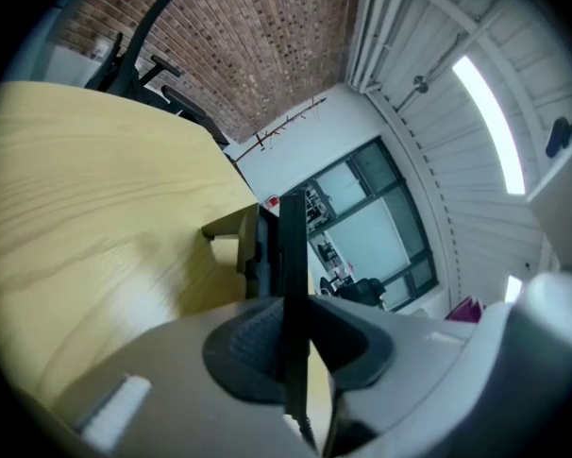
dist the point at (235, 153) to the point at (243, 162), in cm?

22.5 cm

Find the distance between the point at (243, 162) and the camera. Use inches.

89.8 in

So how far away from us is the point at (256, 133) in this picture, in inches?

61.0 in

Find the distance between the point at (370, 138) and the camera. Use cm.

182.2 cm

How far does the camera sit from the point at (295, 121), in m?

1.975 m

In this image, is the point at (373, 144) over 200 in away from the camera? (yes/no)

No

